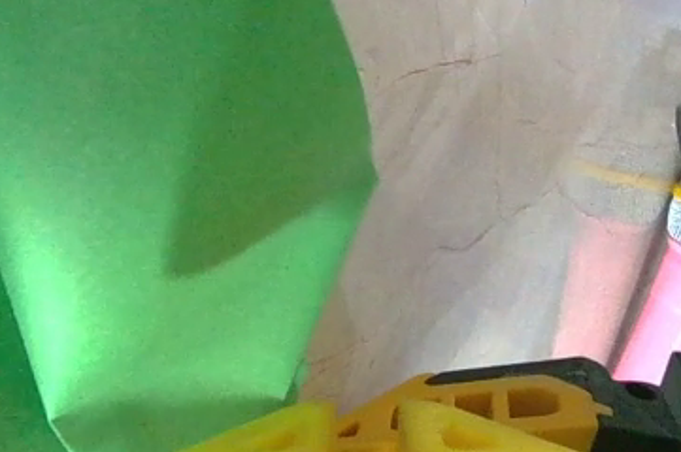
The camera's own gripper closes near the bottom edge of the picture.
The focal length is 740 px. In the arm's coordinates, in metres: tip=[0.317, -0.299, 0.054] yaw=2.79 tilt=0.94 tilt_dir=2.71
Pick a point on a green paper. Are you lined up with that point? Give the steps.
Green paper: at (53, 83)
Spot straight below the gripper: (205, 344)
Error right in the picture ≈ -0.015 m
Error up in the picture ≈ 0.047 m
Picture right, in the arm's axes = (cos(yaw), sin(yaw)) = (cos(2.79), sin(2.79)) = (-0.939, 0.344)
Picture up, in the arm's axes = (-sin(yaw), cos(yaw)) = (-0.344, -0.939)
Move = error right × picture right + error up × picture up = -0.015 × (-0.939, 0.344) + 0.047 × (-0.344, -0.939) = (-0.002, -0.049) m
New position = tip + move = (0.317, -0.299) + (-0.002, -0.049) = (0.315, -0.348) m
Length of the move = √((-0.002)² + (-0.049)²) = 0.049 m
Lined up (within 0.02 m)? 0.049 ≥ 0.02, so no
